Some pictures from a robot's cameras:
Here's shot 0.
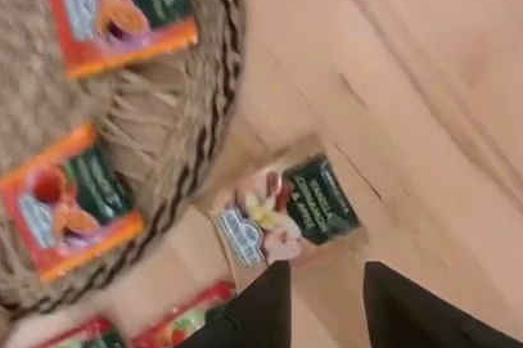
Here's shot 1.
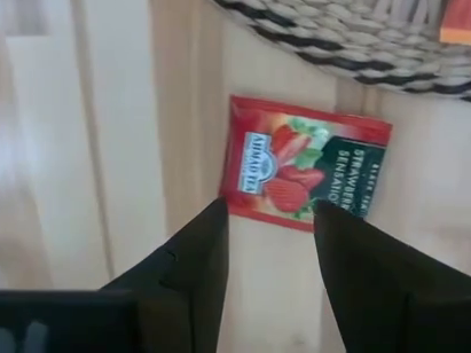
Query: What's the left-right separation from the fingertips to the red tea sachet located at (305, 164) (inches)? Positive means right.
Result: +0.9
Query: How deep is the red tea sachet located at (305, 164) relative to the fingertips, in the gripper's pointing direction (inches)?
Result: 2.7
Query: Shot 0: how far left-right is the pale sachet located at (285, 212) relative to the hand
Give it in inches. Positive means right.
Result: -0.5
